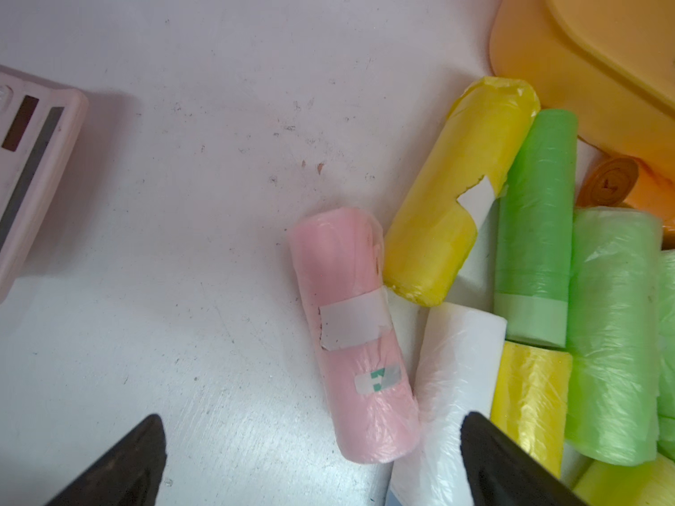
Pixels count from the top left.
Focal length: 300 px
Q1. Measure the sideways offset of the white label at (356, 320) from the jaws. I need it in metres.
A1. 0.026 metres to the right.

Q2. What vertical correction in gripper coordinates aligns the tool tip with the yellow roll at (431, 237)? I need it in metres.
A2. 0.021 metres up.

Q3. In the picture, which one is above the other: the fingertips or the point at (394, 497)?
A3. The fingertips.

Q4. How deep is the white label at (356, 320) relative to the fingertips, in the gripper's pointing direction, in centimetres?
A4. 7.1 centimetres.

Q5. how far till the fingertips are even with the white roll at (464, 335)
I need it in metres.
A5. 0.080 metres.

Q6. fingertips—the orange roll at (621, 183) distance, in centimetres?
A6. 26.8 centimetres.

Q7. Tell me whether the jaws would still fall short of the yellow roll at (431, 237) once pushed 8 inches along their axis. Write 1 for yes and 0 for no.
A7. 0

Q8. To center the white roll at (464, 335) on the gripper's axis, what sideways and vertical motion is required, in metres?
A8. 0.093 metres to the right, 0.030 metres down.

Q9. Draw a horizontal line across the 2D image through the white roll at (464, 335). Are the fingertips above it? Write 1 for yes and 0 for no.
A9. 0.

